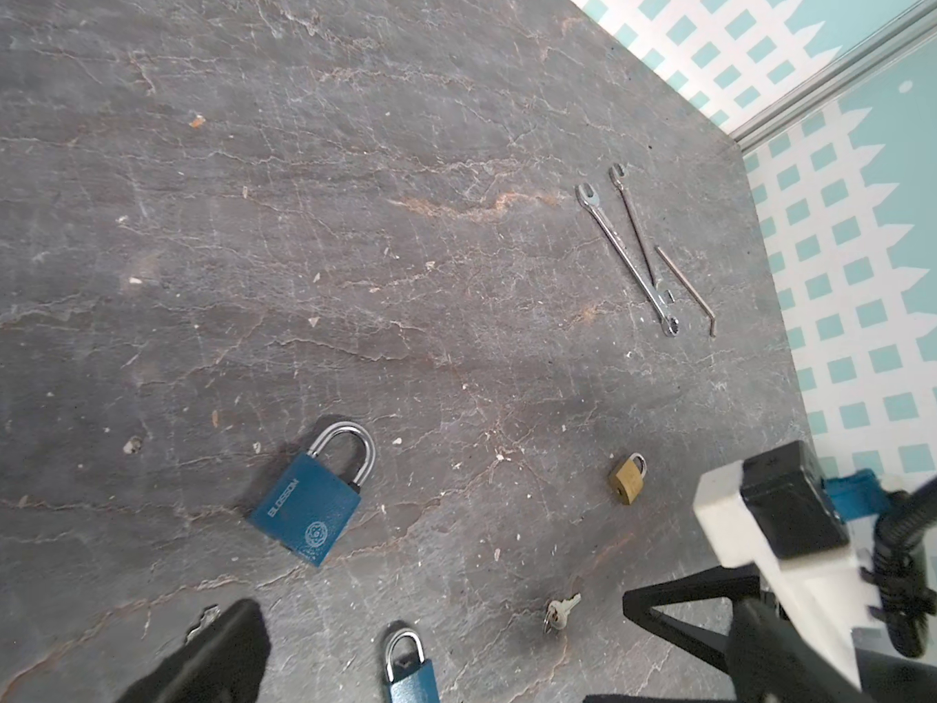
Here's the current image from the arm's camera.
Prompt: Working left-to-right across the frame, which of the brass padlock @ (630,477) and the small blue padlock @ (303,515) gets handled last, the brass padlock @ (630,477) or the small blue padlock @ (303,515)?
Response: The brass padlock.

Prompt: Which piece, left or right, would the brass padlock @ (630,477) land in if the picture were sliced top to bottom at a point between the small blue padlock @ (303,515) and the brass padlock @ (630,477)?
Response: Right.

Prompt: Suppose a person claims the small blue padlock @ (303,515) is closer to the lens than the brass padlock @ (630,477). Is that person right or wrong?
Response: Right.

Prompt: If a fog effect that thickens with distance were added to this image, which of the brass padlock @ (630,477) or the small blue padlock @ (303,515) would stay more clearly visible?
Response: The small blue padlock.

